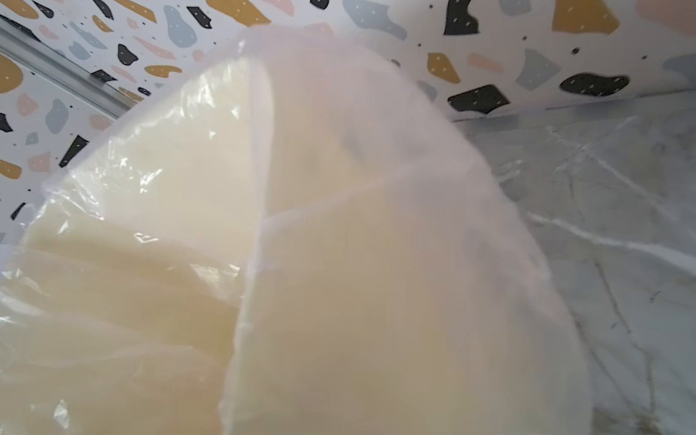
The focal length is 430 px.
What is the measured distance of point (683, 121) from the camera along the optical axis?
29.1cm

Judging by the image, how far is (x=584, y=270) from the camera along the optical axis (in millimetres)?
294

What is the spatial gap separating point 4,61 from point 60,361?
561 millimetres

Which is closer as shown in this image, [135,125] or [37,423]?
[135,125]

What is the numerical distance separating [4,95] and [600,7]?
70.7 cm

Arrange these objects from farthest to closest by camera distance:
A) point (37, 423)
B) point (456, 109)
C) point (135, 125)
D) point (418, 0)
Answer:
1. point (456, 109)
2. point (418, 0)
3. point (37, 423)
4. point (135, 125)

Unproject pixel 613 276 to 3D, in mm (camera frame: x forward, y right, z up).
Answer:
(281, 178, -37)

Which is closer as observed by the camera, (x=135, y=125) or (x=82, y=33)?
(x=135, y=125)

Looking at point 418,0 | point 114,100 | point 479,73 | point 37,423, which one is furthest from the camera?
point 114,100

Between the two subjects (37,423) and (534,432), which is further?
(37,423)

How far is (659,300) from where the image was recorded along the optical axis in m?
0.260

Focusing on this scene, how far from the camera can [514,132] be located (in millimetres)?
377

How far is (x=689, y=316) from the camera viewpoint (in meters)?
0.247

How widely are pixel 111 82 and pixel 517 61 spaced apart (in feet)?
1.879

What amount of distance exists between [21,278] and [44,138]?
0.508m

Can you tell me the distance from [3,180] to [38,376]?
52.2 centimetres

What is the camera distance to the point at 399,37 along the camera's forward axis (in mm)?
371

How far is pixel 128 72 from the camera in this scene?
0.594 meters

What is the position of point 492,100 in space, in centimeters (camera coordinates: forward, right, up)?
(40.5, 13.8, 10.4)

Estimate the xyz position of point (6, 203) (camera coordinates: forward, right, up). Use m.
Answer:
(0.599, -0.471, 0.018)

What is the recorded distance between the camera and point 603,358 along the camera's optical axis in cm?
26.7

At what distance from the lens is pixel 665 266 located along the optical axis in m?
0.265

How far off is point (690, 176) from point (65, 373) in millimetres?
381
